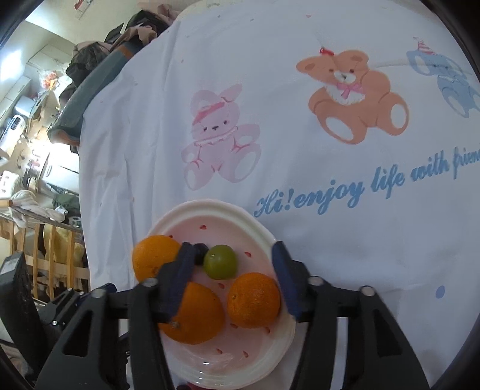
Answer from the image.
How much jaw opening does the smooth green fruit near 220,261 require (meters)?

about 0.031m

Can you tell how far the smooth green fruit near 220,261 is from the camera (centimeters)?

about 15.1cm

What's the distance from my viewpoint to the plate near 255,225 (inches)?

about 5.5in

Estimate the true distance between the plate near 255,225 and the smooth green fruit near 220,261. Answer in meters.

about 0.044m

